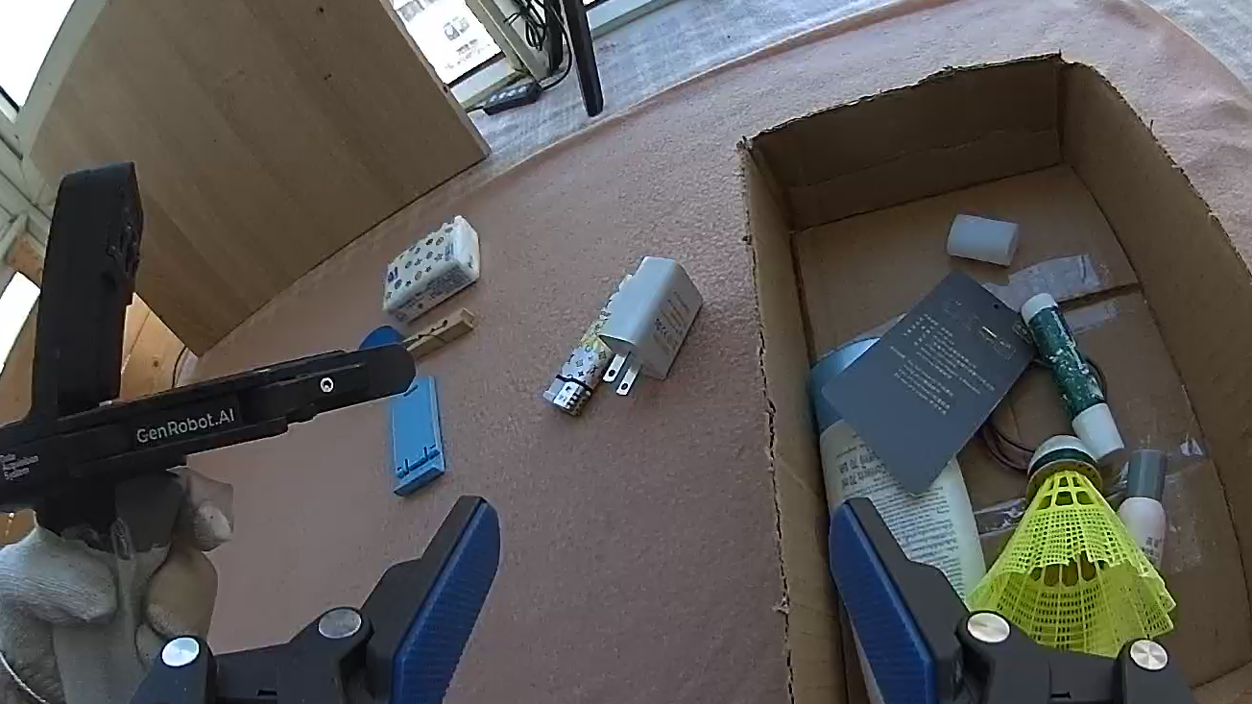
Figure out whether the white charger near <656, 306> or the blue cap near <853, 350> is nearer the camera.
blue cap
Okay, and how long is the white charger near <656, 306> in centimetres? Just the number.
6.3
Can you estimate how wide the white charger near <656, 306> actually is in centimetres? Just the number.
3.7
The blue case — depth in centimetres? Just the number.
35.1
